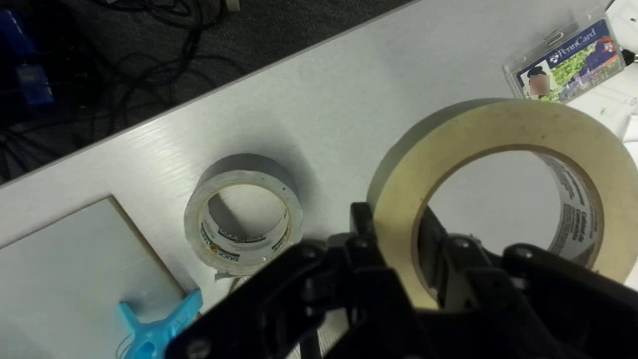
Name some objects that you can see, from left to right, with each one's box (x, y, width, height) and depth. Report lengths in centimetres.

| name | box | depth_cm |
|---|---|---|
| white rectangular board | [0, 198, 183, 161] | 36.6 |
| black cable | [0, 147, 10, 34] | 104.3 |
| blue plastic object | [15, 64, 40, 42] | 81.8 |
| black cable | [107, 52, 65, 82] | 103.8 |
| blue plastic object | [119, 290, 84, 69] | 32.8 |
| gray duct tape roll | [184, 154, 119, 124] | 34.5 |
| ID card | [515, 19, 109, 84] | 33.8 |

